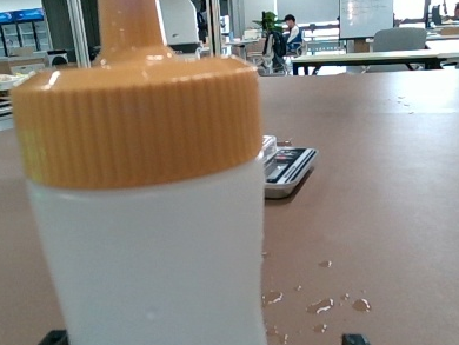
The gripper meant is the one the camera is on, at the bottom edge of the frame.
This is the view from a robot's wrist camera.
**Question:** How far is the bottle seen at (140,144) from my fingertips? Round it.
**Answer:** Distance is 11 centimetres.

